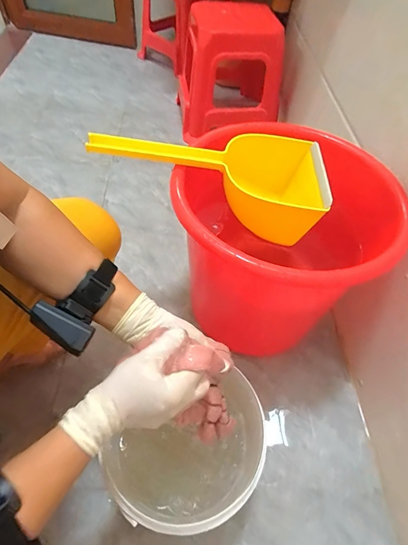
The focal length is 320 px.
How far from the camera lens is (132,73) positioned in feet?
4.636

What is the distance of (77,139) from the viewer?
1.149 metres

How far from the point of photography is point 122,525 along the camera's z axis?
0.523 metres

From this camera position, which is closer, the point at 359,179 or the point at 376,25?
the point at 359,179

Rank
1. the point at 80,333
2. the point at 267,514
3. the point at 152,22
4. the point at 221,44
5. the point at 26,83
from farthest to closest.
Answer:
the point at 152,22 > the point at 26,83 > the point at 221,44 > the point at 267,514 > the point at 80,333

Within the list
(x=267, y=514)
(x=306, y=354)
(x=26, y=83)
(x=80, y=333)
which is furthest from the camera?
(x=26, y=83)

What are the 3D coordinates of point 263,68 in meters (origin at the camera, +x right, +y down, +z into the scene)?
(0.224, -0.766, 1.211)

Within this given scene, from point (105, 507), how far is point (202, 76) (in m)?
1.129

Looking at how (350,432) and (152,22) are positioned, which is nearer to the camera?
(350,432)

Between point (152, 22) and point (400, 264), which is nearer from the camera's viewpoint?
point (400, 264)

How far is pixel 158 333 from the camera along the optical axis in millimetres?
351

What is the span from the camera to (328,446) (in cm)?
60.5

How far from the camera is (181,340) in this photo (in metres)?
0.342

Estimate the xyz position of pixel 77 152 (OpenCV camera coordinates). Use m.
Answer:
(-0.435, -0.411, 1.099)

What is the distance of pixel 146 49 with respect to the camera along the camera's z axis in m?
1.482

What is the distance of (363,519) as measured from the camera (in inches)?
21.53

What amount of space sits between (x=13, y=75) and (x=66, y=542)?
1588 millimetres

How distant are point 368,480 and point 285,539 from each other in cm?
18.1

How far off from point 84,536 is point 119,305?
40.7 cm

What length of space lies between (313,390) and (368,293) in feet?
0.736

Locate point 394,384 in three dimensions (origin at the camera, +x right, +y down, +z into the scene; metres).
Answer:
(0.332, 0.195, 0.568)

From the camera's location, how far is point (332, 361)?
2.332 ft

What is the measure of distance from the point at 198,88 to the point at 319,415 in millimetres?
1002
